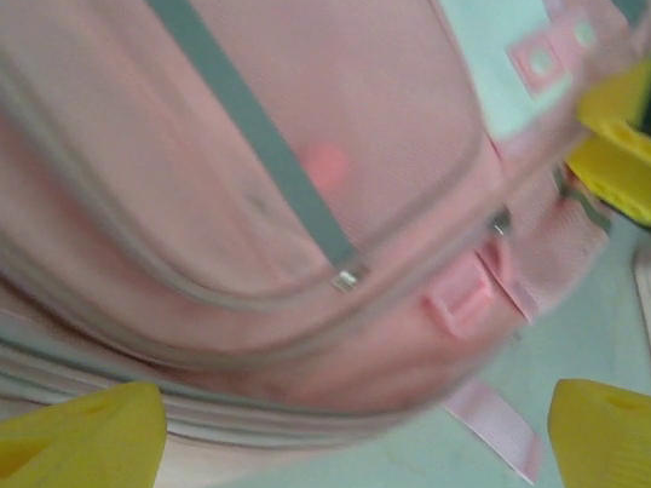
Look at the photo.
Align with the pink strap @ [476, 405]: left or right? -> Right.
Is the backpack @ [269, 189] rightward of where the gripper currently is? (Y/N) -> N.
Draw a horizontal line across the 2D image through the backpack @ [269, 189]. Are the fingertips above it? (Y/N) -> N.
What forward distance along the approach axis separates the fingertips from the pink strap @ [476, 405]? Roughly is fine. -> 13 cm.
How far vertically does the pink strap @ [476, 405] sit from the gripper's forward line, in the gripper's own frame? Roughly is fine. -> 14 cm down.
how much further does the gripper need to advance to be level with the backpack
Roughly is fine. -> 8 cm.
